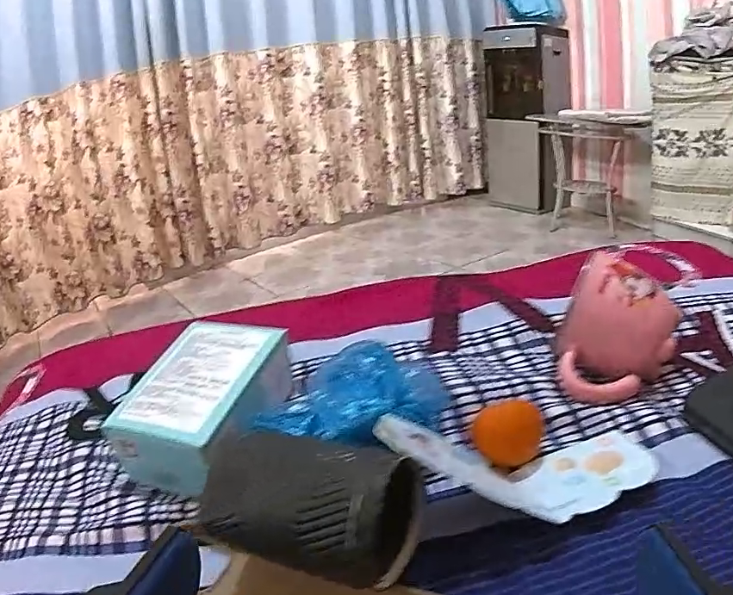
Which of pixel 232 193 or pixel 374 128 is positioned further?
pixel 374 128

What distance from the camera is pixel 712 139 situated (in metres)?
1.640

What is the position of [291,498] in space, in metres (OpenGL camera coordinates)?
(-0.029, -0.073, -0.184)

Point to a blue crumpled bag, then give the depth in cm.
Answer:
[354, 395], 25.6 cm

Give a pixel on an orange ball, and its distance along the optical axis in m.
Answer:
(506, 431), 0.252 m

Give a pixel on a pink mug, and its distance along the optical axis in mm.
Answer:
(621,339), 294 mm

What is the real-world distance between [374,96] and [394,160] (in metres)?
0.364

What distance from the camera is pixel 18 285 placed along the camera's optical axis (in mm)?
1850

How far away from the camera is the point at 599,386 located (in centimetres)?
29.3

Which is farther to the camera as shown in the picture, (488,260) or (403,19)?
(403,19)

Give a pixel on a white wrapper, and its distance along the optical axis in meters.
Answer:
[552, 477], 0.245 meters

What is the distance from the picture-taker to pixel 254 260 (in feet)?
7.877

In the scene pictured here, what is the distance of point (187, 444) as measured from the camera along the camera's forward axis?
24.3 centimetres

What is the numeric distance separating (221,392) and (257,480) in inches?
3.64

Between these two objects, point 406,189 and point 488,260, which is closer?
point 488,260

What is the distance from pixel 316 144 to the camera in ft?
8.232

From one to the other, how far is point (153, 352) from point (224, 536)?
0.836ft

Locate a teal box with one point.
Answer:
[199, 391]

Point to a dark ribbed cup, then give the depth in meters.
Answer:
(311, 511), 0.179 meters

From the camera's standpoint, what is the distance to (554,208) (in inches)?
104.82

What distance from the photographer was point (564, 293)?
40.7 centimetres

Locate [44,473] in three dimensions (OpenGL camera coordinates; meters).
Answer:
(-0.214, -0.104, -0.288)

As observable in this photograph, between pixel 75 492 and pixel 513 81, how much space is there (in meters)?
2.811
